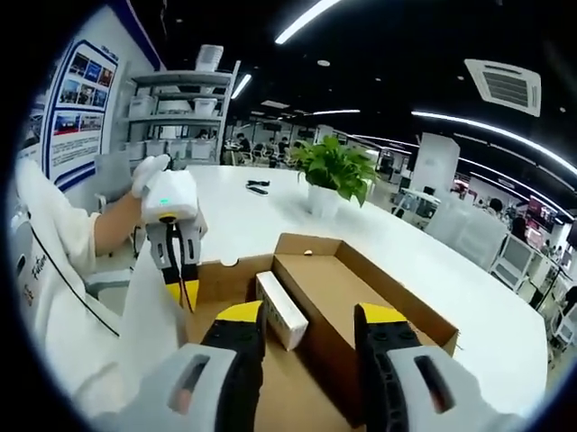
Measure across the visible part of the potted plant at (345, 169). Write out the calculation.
True span ≈ 25.9 cm
Edges: (308, 182), (371, 161)
Span in the image = √((371 − 308)² + (182 − 161)²) = 66 px
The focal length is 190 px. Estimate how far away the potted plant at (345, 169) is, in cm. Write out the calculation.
Distance from the camera = focal length × true span / span in the image = 190 × 25.9 / 66 = 74.6 cm
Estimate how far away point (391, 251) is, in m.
0.615
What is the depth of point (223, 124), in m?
1.849
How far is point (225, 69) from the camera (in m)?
2.503
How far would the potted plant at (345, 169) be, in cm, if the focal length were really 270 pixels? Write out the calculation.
Distance from the camera = focal length × true span / span in the image = 270 × 25.9 / 66 = 106.0 cm
